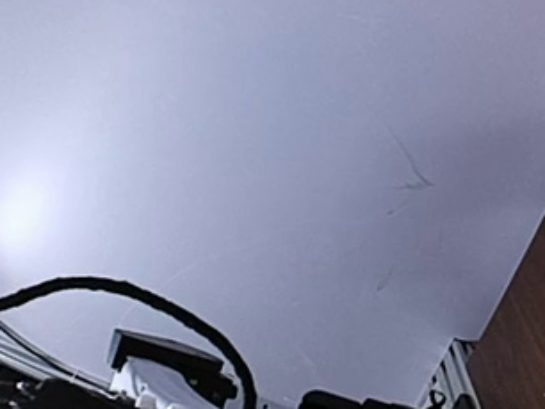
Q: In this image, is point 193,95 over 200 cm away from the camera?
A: no
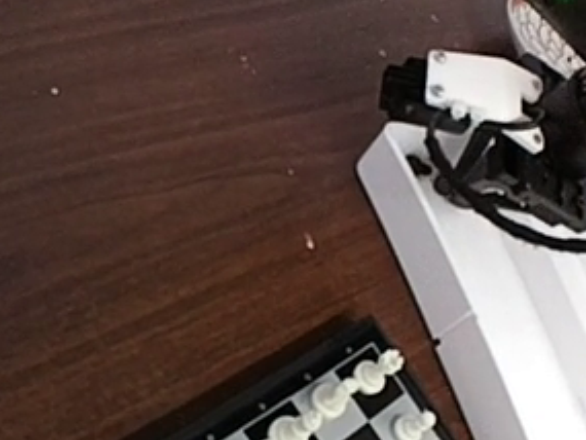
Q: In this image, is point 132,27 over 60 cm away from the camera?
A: no
